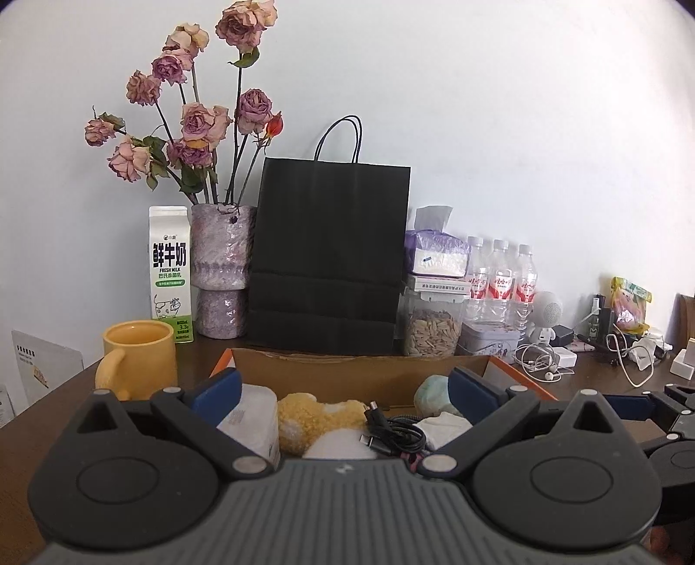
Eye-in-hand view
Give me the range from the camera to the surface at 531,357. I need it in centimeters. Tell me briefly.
Maybe 54.6 centimetres.
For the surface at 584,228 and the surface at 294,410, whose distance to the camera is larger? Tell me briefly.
Probably the surface at 584,228.
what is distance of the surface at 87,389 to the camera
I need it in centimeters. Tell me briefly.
Approximately 30.4 centimetres.
